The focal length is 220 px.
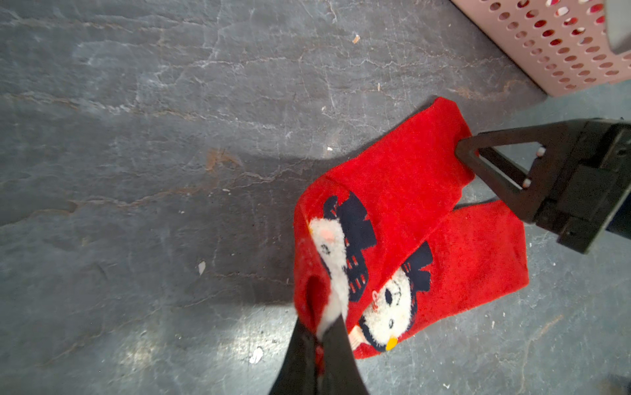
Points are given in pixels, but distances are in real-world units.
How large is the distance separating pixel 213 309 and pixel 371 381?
12.2cm

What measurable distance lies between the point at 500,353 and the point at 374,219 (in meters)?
0.19

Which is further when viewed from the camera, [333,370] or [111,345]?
[111,345]

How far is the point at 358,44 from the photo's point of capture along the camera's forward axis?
0.18 m

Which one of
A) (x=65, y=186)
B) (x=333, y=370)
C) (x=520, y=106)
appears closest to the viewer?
(x=333, y=370)

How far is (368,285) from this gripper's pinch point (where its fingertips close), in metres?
0.06

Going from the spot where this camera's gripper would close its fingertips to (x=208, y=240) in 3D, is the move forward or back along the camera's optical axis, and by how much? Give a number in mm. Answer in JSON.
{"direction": "forward", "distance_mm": 31}

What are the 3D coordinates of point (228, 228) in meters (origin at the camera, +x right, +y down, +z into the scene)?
(-0.053, 0.021, 0.131)

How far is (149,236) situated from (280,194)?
7.3 cm

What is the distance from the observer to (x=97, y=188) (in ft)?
0.36

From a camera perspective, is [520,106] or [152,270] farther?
[520,106]

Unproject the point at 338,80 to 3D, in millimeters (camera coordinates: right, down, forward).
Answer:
(15, -79, 168)

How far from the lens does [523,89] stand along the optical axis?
26.6cm

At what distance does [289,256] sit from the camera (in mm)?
143

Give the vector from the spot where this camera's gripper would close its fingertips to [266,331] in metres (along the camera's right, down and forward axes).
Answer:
(-0.032, 0.029, 0.039)

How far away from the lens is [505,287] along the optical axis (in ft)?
0.71

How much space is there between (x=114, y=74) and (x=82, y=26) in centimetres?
2.5

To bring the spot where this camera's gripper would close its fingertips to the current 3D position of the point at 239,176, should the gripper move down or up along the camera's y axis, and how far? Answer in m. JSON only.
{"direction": "up", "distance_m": 0.059}

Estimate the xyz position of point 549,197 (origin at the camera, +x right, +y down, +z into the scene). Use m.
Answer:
(0.162, 0.004, 0.155)

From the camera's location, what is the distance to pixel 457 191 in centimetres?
19.9

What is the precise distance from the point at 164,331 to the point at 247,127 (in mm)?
114

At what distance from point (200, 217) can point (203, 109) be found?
6.0cm

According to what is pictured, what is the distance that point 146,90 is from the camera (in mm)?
120

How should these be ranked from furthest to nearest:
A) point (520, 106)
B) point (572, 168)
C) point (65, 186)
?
1. point (520, 106)
2. point (572, 168)
3. point (65, 186)

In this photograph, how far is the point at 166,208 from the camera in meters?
0.12

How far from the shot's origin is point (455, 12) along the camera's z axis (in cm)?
22.8

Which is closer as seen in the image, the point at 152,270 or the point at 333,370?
the point at 333,370
